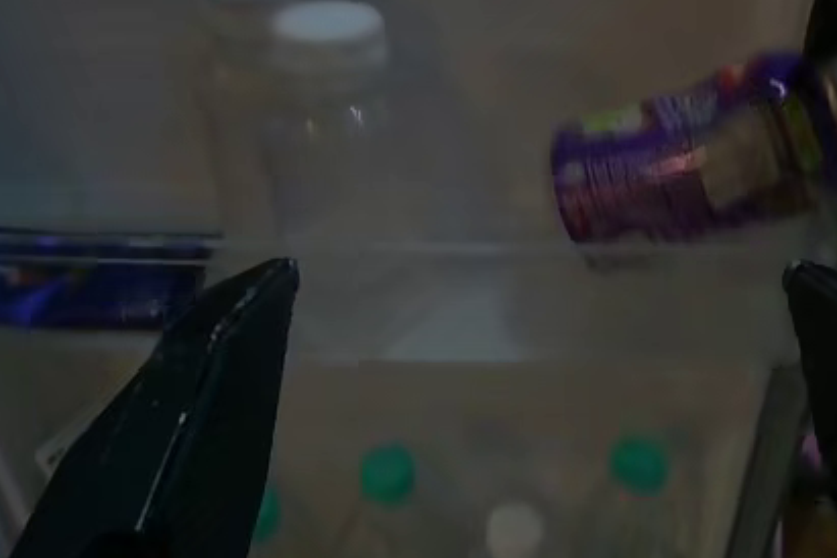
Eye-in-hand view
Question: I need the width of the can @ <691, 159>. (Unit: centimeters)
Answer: around 5.0 cm

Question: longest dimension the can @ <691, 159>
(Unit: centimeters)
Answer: around 9.3 cm

